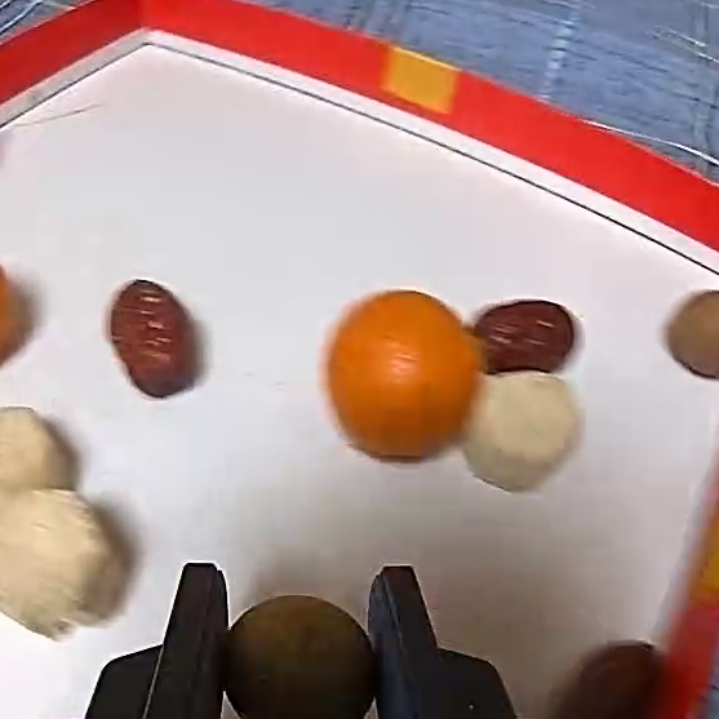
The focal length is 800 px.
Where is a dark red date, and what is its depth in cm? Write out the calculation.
Position in the image: (155, 336)
Edge pixels: (126, 283), (181, 391)
Apparent size = √((181 − 126)² + (391 − 283)²) = 121 px
Real size ≈ 2.9 cm
Distance = focal length × real size / apparent size = 800 × 2.9 / 121 = 19.2 cm
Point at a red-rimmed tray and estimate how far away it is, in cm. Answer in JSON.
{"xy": [621, 260], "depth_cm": 23.0}
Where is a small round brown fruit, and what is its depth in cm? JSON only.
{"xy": [301, 671], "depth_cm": 10.1}
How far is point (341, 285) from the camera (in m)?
0.214
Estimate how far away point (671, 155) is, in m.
0.277
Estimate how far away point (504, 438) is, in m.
0.168
